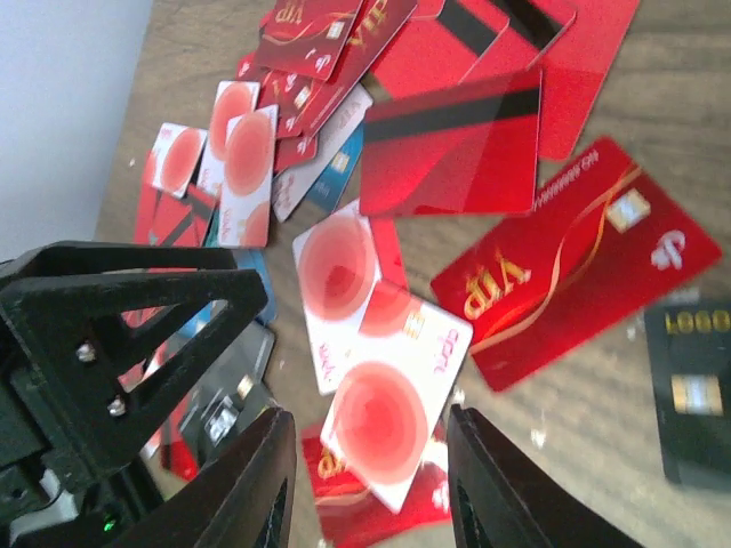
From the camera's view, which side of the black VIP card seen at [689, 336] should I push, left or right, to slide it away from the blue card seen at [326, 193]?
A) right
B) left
B
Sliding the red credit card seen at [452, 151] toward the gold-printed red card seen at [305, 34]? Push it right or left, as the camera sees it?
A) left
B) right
A
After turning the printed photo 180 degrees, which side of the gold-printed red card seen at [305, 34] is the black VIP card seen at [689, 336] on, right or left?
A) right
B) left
B
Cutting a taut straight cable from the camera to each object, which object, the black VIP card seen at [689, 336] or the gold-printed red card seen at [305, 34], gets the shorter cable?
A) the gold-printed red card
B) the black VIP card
B
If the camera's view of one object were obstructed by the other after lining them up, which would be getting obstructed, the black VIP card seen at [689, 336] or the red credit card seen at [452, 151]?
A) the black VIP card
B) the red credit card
B
